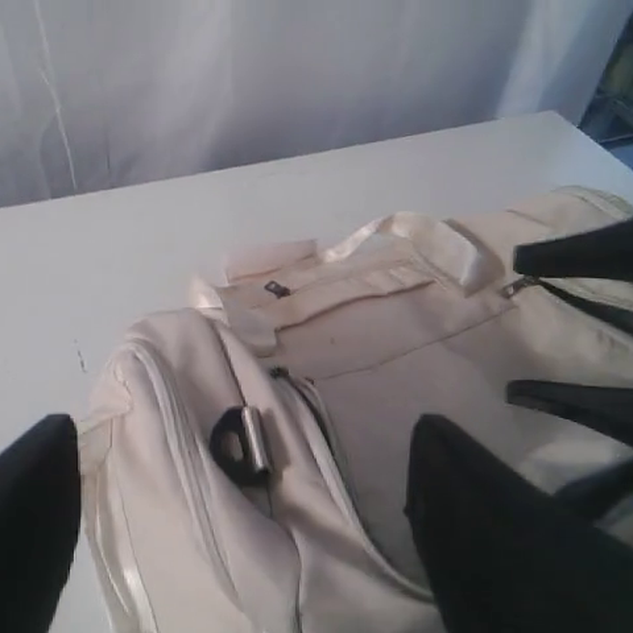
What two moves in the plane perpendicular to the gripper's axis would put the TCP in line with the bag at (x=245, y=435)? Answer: right: 0.3 cm, then down: 12.8 cm
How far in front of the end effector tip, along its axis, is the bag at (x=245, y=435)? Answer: 20.2 cm
